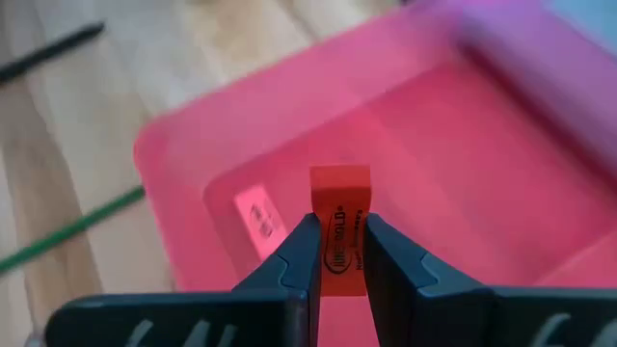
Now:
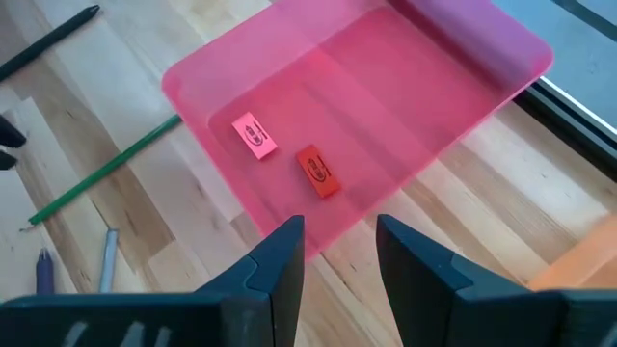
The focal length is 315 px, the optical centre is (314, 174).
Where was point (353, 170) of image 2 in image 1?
hidden
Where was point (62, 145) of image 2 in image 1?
[12, 194]
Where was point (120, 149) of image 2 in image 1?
[83, 211]
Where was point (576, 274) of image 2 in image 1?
out of view
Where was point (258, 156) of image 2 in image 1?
[262, 254]
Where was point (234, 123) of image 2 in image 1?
[238, 198]
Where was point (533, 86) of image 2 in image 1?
out of view
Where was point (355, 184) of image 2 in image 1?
hidden
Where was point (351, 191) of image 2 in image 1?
hidden
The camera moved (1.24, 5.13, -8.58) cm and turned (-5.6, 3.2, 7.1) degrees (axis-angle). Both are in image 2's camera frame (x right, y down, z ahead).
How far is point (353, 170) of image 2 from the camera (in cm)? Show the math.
Match in image 1: hidden, so can't triangulate
Depth by eye ≈ 28.3 cm
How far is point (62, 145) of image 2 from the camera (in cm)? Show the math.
Match in image 1: (12, 194)
Lens distortion: small
Corrected for the turn = (12, 194) rotated by (5.6, -3.2, -7.1) degrees = (-18, 204)
Parallax in x = -18 - 62 = -80 px
Pixels from centre = -18 - 314 = -332 px
Depth = (focal length × move right - pixels from centre × move ahead) / parallax = (315 × 1.24 - (-332) × (-8.58)) / (-80) = (390.6 - 2848.56) / (-80) = -2457.96 / (-80) = 30.7 cm
